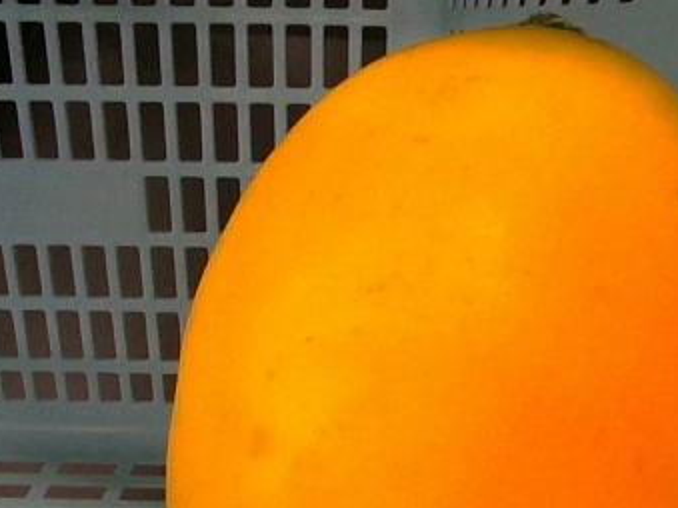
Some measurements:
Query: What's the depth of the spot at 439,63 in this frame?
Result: 7.3 cm.
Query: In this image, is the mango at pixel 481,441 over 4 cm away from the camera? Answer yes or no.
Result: Yes.
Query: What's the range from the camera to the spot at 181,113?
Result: 30.2 cm.
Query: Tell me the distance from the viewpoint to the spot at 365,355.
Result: 6.3 cm.
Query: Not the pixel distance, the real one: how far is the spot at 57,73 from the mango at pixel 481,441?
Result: 26.9 cm.
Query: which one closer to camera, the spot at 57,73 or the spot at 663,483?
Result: The spot at 663,483.
